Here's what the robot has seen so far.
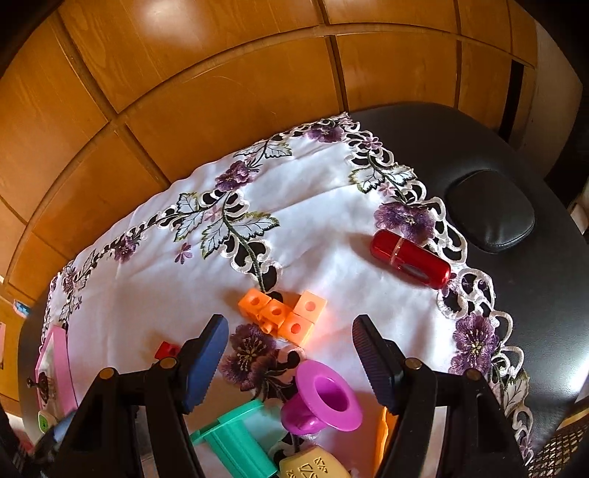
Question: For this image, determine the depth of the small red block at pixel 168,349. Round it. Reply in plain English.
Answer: From the viewpoint of this photo, the small red block at pixel 168,349 is 18 centimetres away.

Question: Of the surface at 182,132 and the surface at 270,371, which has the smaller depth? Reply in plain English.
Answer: Comparing the surface at 182,132 and the surface at 270,371, the smaller distance from the camera belongs to the surface at 270,371.

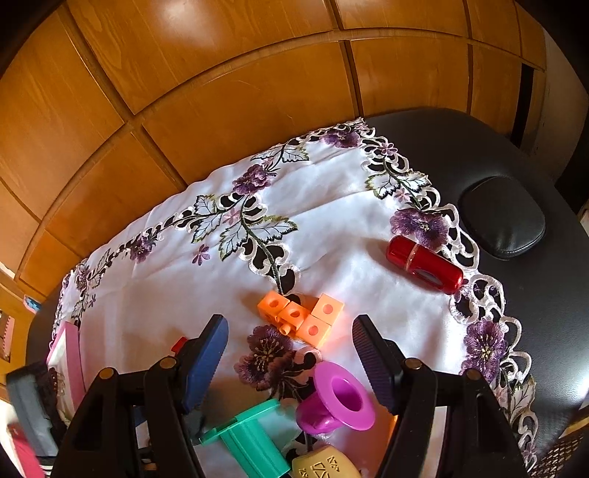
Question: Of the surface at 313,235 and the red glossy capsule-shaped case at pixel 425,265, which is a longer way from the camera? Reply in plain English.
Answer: When the surface at 313,235 and the red glossy capsule-shaped case at pixel 425,265 are compared by camera distance, the farther is the surface at 313,235.

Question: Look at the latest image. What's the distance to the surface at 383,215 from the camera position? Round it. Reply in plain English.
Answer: The range from the camera to the surface at 383,215 is 21 centimetres.

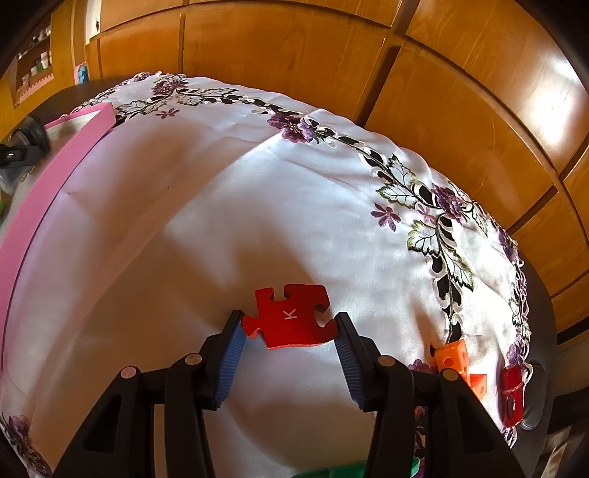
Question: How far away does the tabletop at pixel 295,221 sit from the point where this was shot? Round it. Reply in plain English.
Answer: The range from the camera to the tabletop at pixel 295,221 is 16 centimetres.

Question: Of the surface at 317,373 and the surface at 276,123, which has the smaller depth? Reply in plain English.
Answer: Between the surface at 317,373 and the surface at 276,123, the one that comes first in depth is the surface at 317,373.

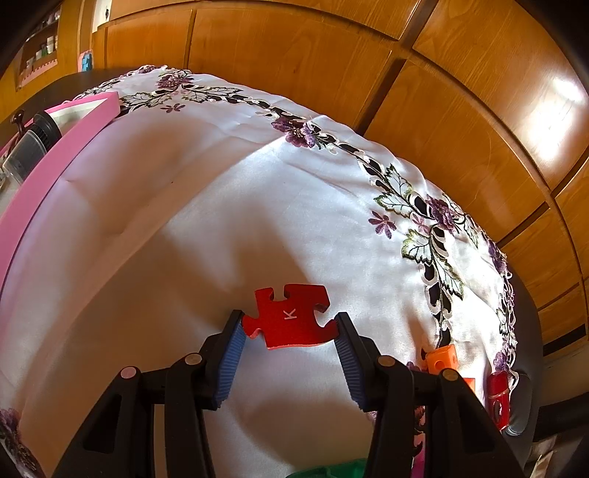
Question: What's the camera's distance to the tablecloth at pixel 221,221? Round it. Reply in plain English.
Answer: The z-distance from the camera to the tablecloth at pixel 221,221 is 14 centimetres.

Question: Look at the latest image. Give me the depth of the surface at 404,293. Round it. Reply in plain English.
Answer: The distance between the camera and the surface at 404,293 comes out to 16 centimetres.

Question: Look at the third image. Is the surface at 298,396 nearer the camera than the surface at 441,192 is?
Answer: yes

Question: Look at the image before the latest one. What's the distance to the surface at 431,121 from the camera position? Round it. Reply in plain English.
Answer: The surface at 431,121 has a depth from the camera of 25 centimetres.

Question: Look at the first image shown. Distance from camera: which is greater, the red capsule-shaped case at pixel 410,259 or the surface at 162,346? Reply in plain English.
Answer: Of the red capsule-shaped case at pixel 410,259 and the surface at 162,346, the one sitting further away is the surface at 162,346.

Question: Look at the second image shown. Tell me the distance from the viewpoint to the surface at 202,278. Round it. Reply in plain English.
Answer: The distance from the camera to the surface at 202,278 is 24 centimetres.

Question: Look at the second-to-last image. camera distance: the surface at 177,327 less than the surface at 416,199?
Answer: yes

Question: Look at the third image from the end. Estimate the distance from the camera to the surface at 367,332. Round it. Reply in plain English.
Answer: In camera coordinates, the surface at 367,332 has a depth of 9 centimetres.

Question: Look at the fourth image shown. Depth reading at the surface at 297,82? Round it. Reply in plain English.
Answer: The z-distance from the camera to the surface at 297,82 is 29 centimetres.

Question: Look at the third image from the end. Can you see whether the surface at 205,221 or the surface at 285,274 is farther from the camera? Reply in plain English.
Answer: Between the surface at 205,221 and the surface at 285,274, the object deeper in the scene is the surface at 205,221.

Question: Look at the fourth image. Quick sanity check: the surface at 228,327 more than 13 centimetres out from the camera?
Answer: no

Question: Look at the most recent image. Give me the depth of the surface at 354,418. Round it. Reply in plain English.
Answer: Looking through the camera, the surface at 354,418 is about 10 centimetres away.

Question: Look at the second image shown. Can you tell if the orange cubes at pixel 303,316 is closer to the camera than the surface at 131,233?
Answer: yes

